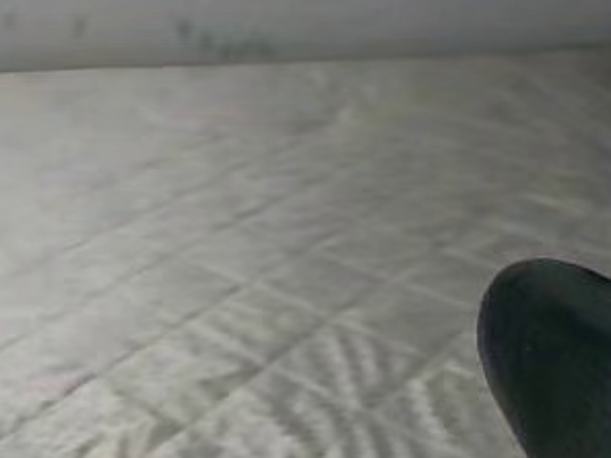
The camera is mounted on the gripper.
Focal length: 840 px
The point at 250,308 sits 78.2 cm from the camera.
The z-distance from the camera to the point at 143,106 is 122.5 cm.
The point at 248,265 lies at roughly 84.9 cm from the camera.
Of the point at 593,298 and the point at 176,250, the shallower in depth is the point at 593,298.
